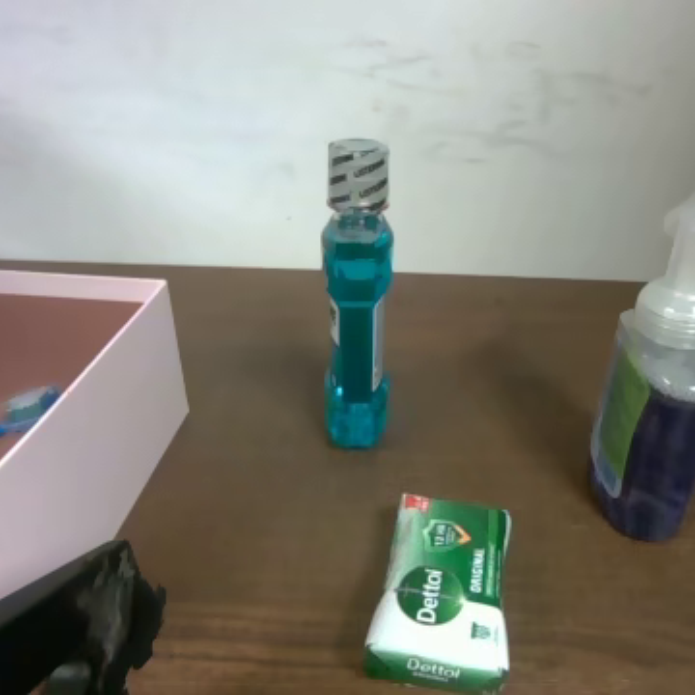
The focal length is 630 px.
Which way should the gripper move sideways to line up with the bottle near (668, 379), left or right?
right
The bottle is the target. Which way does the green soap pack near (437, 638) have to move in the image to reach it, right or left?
right
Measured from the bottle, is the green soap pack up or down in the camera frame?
down
